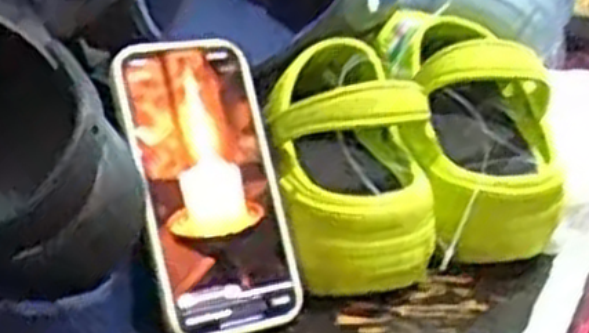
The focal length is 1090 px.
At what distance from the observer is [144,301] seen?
1.876ft

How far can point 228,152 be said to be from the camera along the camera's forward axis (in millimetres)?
615

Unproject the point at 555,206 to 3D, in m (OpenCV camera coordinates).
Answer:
(0.162, 0.025, 0.672)

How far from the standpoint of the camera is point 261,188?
61.4 centimetres

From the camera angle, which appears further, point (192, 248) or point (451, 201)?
point (451, 201)

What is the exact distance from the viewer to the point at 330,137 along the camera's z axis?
65.5 centimetres

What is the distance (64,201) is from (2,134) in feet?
0.188

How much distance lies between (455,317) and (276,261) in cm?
11.4

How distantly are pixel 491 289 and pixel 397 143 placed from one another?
0.107 metres

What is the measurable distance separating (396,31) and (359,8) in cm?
4.1

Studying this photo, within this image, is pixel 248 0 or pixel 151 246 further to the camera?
pixel 248 0

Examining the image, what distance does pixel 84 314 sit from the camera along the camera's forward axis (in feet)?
1.793

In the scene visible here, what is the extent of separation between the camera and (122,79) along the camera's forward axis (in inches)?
23.41

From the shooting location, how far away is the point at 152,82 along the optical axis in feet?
1.973

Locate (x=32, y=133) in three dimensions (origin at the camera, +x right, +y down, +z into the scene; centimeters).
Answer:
(-13.2, -1.7, 55.7)

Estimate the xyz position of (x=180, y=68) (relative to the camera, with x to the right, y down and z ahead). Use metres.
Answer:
(-0.064, -0.055, 0.617)

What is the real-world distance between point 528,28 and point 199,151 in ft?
1.092

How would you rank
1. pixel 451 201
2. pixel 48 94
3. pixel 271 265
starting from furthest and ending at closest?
1. pixel 451 201
2. pixel 271 265
3. pixel 48 94

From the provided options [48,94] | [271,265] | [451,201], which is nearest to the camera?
[48,94]

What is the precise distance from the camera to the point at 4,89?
1.838 ft

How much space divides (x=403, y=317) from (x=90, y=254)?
19.1 cm

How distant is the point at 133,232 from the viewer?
56.7 cm

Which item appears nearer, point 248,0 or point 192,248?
point 192,248
